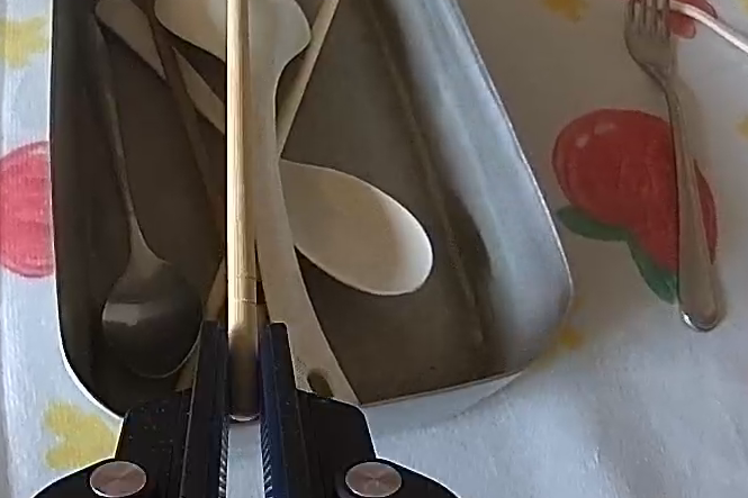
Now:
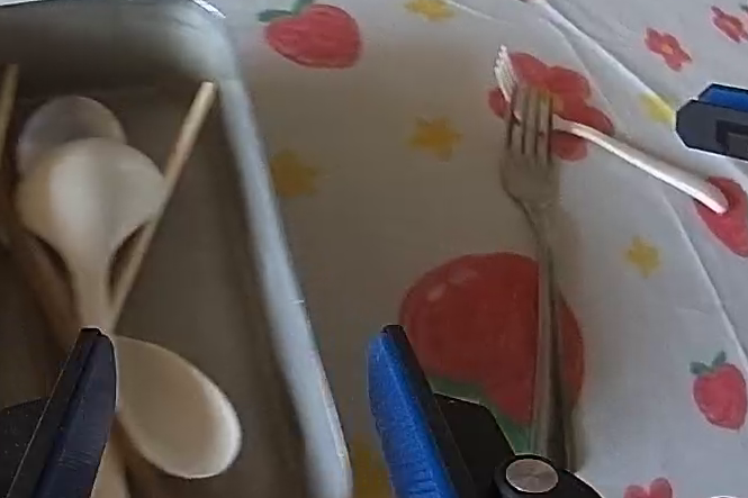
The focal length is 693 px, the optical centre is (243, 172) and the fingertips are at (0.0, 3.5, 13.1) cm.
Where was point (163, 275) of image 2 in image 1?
[326, 107]
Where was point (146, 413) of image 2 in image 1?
[322, 241]
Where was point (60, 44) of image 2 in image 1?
out of view
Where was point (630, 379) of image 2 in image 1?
out of view
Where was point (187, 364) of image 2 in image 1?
[366, 185]
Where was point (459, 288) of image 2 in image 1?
[602, 138]
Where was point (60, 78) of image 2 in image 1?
out of view
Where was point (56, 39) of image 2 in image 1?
out of view
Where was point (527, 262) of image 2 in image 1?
[659, 122]
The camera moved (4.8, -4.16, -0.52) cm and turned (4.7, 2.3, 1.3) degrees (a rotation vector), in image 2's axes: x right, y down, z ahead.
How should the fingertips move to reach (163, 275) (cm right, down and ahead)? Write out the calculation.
Same point in image 1: (326, 107)
Lens distortion: small
Corrected for the turn = (326, 107) rotated by (-4.7, -2.3, -1.3) degrees = (297, 163)
Parallax in x = 297 - 163 = 134 px
Pixels from centre = 297 - 243 = 54 px
Depth = (focal length · move right - pixels from centre · move ahead) / parallax = (693 · 4.8 - 54 · (-0.52)) / 134 = (3326.4 - (-28.08)) / 134 = 3354.48 / 134 = 25.0 cm
Right of the camera = (x - centre x) · depth / focal length = (163 - 243) · 25.0 / 693 = -2.9 cm
Down from the camera = (y - centre y) · depth / focal length = (275 - 172) · 25.0 / 693 = 3.7 cm
Offset = (right, down, depth) - fingertips = (-2.9, 3.7, 25.0) - (0.0, 3.5, 13.1) = (-2.9, 0.2, 11.9) cm
Is that point where the fingertips would close? no
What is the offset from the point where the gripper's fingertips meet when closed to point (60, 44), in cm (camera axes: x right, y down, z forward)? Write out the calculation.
Same point in image 1: out of view, so can't triangulate
Estimated depth ≈ 27.2 cm
Right of the camera ≈ -7.5 cm
Down from the camera ≈ -5.2 cm
Offset = (right, down, depth) - fingertips = (-7.5, -5.2, 27.2) - (0.0, 3.5, 13.1) = (-7.5, -8.7, 14.1) cm
Is that point where the fingertips would close? no
